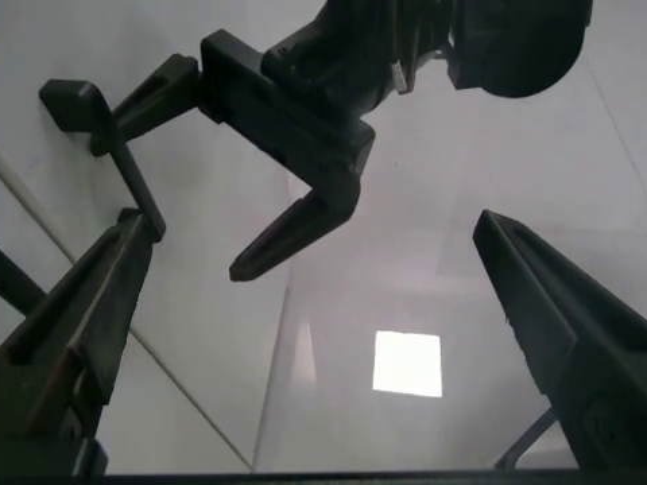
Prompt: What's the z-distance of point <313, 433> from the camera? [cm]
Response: Roughly 73.4cm.

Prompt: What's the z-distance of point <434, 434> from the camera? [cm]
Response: Roughly 72.9cm.

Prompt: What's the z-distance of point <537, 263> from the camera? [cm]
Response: Roughly 10.7cm.

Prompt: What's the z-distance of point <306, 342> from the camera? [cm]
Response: Roughly 80.8cm.

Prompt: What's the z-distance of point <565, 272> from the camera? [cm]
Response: Roughly 10.3cm.

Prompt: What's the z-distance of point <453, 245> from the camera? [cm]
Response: Roughly 89.2cm.

